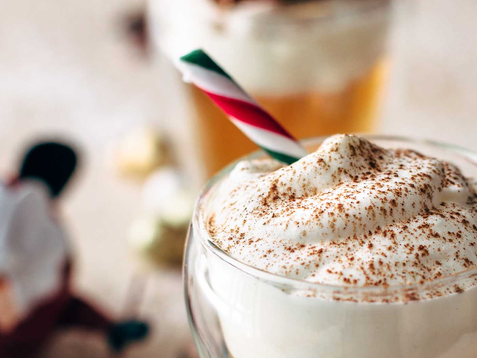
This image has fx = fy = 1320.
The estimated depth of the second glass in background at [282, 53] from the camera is 45 cm.
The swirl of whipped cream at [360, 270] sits 28 cm from the camera.
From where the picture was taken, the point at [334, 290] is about 28 cm away.
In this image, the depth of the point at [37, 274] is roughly 40 cm.
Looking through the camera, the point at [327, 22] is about 45 cm away.
